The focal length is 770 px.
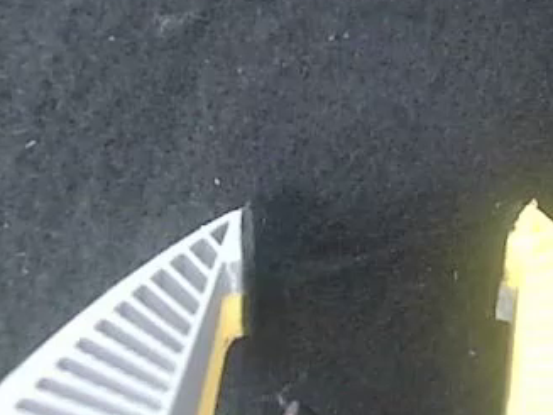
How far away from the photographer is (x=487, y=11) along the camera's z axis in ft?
0.408

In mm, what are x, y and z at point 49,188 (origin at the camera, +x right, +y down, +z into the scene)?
(-36, -3, 127)

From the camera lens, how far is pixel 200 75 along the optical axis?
4.89 inches

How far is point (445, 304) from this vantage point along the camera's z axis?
5.19 inches

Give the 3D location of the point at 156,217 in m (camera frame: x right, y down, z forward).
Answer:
(-0.020, 0.002, 0.128)

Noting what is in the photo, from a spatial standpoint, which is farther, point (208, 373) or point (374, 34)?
point (374, 34)

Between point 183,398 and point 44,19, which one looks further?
point 44,19

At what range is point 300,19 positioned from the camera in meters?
0.123

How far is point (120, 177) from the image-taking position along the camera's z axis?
12.7 cm

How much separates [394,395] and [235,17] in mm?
69

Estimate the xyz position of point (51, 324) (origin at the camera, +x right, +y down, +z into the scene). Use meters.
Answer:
(-0.036, 0.019, 0.131)

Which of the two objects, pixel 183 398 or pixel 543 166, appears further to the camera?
pixel 543 166

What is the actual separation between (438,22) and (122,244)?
0.208 ft

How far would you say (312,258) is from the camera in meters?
0.130

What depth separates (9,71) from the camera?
12.3 cm

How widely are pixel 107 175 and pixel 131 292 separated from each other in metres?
0.029

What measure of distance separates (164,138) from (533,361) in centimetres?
6.7

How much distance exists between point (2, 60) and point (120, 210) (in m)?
0.030

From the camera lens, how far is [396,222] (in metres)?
0.129

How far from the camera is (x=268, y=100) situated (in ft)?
0.411

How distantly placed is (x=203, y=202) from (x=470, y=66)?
0.050m
